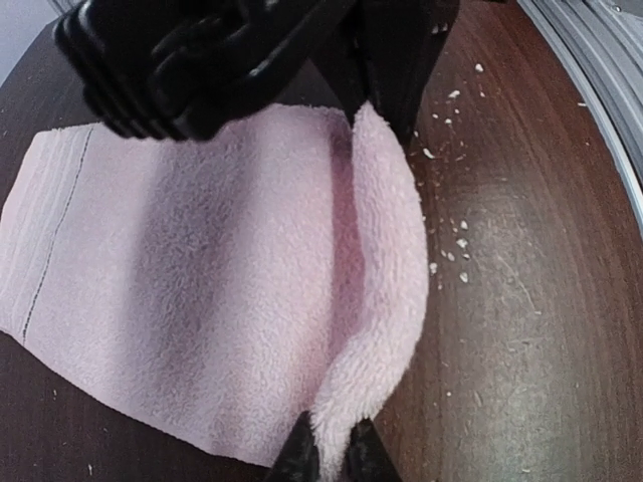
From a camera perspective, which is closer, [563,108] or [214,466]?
[214,466]

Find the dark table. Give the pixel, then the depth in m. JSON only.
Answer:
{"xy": [522, 302], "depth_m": 0.122}

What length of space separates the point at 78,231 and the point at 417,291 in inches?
7.40

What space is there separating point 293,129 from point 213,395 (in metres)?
0.13

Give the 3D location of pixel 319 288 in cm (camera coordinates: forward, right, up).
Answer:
(13.0, -0.4, -1.4)

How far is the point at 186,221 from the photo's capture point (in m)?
0.15

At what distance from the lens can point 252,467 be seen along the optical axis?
0.11m

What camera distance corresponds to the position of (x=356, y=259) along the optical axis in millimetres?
132

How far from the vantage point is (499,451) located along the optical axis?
0.339ft

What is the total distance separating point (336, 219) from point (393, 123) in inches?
1.79

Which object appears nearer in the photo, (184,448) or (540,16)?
(184,448)

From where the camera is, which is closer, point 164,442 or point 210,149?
point 164,442

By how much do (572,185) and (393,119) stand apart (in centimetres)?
10.1

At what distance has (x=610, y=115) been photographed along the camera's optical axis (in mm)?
148

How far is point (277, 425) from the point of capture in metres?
0.11

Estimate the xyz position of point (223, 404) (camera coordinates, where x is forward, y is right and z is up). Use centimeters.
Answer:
(12.0, -4.2, -6.1)

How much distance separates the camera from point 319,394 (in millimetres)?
90

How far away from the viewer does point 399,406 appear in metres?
0.12
